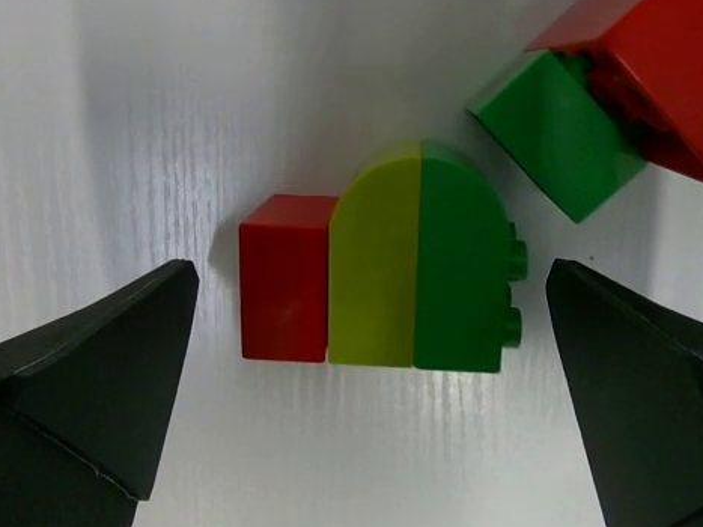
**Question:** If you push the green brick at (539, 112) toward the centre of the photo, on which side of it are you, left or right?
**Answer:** right

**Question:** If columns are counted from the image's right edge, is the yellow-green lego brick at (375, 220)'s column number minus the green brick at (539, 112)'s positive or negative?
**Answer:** positive

